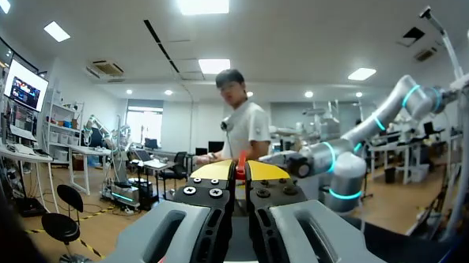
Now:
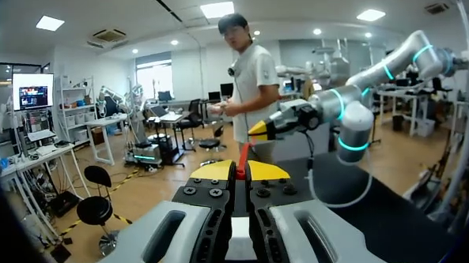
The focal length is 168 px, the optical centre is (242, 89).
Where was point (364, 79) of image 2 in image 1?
[355, 134]
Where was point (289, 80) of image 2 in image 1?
[279, 143]
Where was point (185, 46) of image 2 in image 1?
[178, 98]
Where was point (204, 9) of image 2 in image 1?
[202, 63]
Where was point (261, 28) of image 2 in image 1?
[254, 89]
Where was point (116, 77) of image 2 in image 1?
[107, 112]
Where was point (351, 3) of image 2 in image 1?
[343, 64]
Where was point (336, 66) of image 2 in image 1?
[327, 126]
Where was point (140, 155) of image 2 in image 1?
[118, 193]
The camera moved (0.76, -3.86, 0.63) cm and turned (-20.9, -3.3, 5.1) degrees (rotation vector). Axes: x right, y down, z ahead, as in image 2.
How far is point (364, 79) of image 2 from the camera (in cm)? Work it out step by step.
Match in image 1: (355, 134)
Lens distortion: too large to triangulate
Depth by eye ≈ 62.1 cm
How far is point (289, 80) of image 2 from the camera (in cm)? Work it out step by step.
Match in image 1: (279, 143)
Lens distortion: small
Corrected for the turn = (279, 143) rotated by (20.9, 3.3, -5.1) degrees = (289, 77)
Parallax in y = 77 − 80 = -3 px, too small to triangulate
Depth by eye ≈ 533.3 cm
